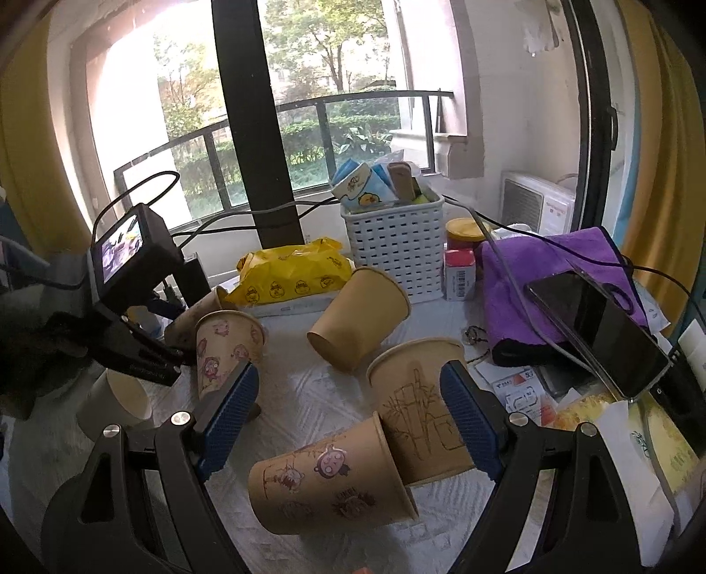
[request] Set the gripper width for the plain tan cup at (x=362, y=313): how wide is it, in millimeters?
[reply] 57mm
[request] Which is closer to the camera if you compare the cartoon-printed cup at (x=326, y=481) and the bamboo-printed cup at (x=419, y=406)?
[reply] the cartoon-printed cup
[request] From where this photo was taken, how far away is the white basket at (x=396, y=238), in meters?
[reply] 0.26m
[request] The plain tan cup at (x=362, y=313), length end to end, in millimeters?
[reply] 94mm
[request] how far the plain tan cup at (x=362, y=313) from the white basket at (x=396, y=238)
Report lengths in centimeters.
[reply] 8cm
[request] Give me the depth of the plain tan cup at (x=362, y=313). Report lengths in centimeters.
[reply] 23cm
